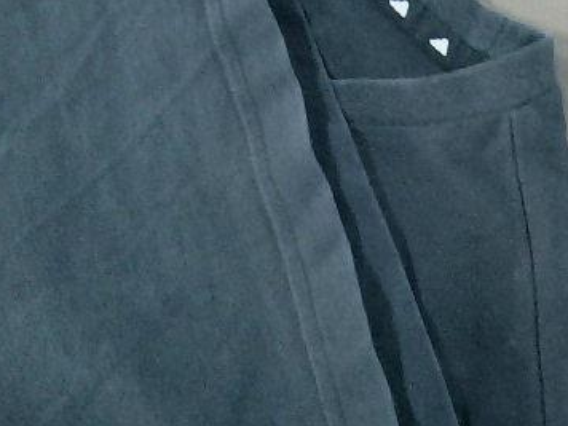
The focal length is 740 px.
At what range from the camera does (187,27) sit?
0.28 meters

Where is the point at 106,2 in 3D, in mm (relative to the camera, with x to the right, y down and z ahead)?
(-69, -82, 295)

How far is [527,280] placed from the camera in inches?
8.54

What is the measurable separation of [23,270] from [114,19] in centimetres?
10.0

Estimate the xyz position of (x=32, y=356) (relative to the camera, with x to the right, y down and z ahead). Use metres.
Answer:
(-0.085, 0.049, 0.265)

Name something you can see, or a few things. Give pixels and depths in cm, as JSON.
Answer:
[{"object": "neckline", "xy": [399, 0], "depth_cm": 25.3}]

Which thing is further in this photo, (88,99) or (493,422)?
(88,99)

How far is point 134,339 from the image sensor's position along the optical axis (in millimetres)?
253

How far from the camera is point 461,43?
0.793 feet

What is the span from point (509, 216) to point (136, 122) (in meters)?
0.14

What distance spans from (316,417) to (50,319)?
0.337 feet

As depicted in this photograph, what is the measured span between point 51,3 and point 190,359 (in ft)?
0.52

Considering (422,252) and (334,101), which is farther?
(334,101)

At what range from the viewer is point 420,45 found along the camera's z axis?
0.817 feet

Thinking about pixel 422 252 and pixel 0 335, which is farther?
pixel 0 335

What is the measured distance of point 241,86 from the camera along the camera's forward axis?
260mm

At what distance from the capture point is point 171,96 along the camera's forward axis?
273 mm

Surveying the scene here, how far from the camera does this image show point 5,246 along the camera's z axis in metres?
0.28
